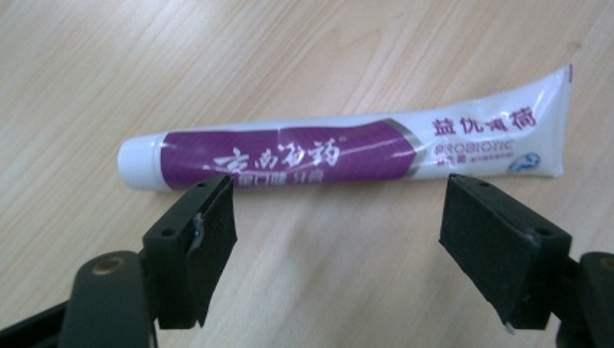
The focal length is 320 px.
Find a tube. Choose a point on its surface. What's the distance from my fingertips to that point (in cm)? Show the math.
Where the fingertips would meet: at (333, 195), depth ≈ 11.4 cm
Tube: at (495, 134), depth ≈ 12.3 cm
Forward = object depth − fingertip depth = 12.3 − 11.4 = 0.9 cm
Right of the fingertips ≈ 6.5 cm
Down from the fingertips ≈ -2.3 cm
Total distance = √(forward² + right² + down²) = √(0.9² + 6.5² + (-2.3)²) = 7.0 cm
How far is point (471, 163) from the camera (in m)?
0.127
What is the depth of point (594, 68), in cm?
14.7
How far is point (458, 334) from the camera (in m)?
0.129
